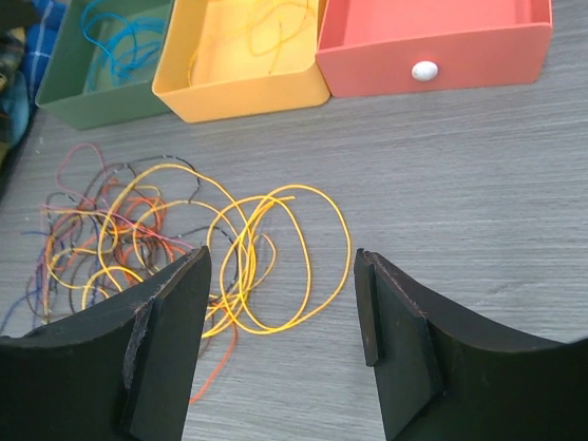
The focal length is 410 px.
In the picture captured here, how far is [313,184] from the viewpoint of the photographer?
39.2 cm

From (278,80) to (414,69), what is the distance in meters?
0.123

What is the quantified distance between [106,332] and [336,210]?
0.311 metres

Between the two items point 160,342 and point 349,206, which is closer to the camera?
point 160,342

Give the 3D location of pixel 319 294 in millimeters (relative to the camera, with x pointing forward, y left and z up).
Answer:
(352, -21, -63)

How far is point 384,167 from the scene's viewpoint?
373mm

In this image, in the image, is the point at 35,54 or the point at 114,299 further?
the point at 35,54

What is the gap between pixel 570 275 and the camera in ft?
0.964

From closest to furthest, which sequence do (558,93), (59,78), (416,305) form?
(416,305)
(558,93)
(59,78)

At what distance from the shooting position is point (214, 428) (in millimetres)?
342

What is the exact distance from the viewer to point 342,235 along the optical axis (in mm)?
363

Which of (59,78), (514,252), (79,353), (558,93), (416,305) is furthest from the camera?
(59,78)

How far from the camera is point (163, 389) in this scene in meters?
0.098

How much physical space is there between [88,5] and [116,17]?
0.127 ft

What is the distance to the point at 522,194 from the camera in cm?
32.4

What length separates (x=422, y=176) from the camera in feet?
1.174

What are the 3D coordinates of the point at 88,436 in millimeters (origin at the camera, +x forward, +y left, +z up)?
(67, 34, -35)

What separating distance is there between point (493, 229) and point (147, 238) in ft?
1.083

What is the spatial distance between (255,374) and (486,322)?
292mm

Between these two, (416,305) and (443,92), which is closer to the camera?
(416,305)

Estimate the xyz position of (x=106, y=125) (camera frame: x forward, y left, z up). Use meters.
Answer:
(0.526, 0.242, 0.123)

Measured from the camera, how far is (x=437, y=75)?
0.362 m

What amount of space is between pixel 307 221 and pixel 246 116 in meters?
0.149
